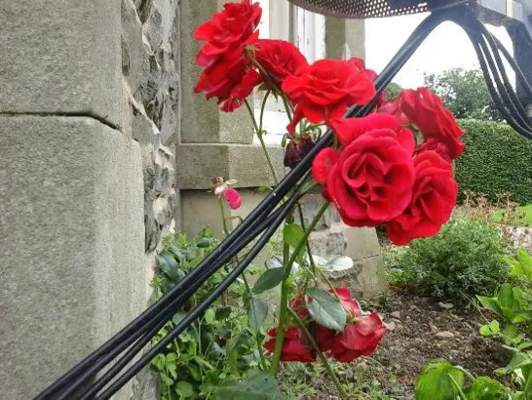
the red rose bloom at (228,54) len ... 8.5cm
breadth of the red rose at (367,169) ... 7.6cm
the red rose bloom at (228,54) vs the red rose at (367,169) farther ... The red rose bloom
